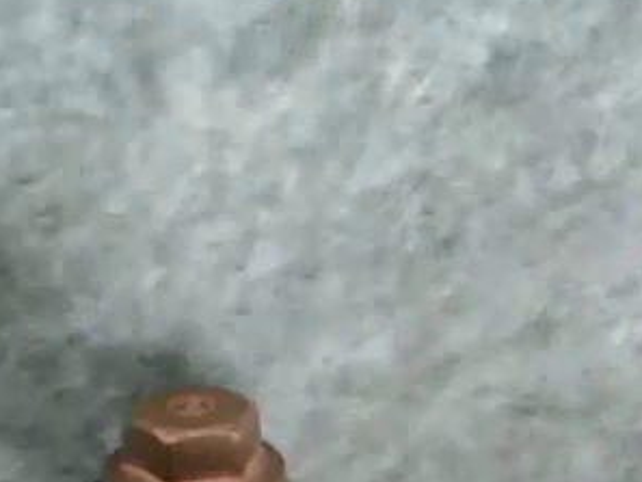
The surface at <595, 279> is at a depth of 11.6 centimeters.
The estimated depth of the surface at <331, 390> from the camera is 11.6 centimeters.
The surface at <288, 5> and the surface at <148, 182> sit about 2.4 centimeters from each other.
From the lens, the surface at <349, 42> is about 10.7 centimeters away.
